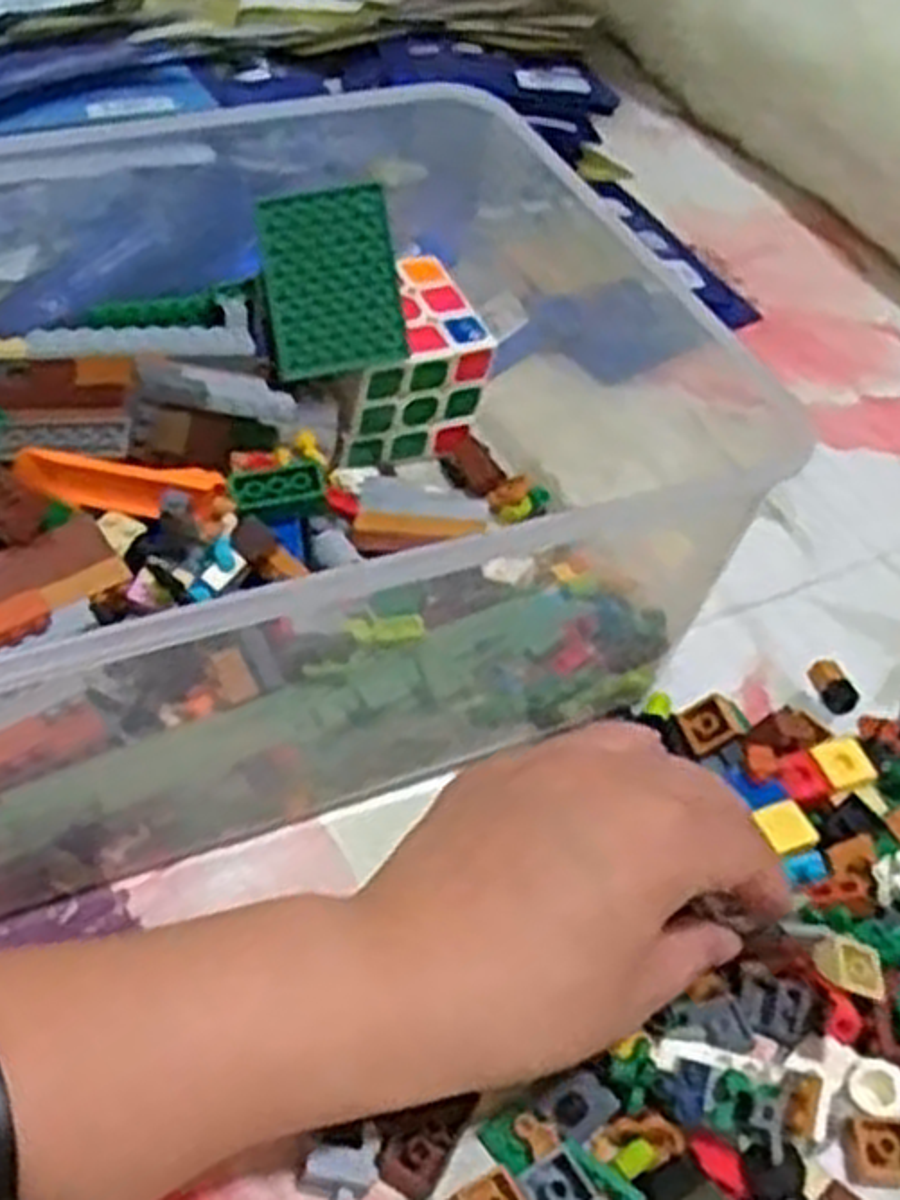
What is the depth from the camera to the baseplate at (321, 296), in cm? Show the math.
Opposite edges: (316, 190), (343, 375)
Actual size across the line of sight ≈ 6.8 cm
Apparent size = √((343 - 316)² + (375 - 190)²) = 187 px
Focal length ≈ 1400 px
Depth = focal length × actual size / apparent size = 1400 × 6.8 / 187 = 50.9 cm
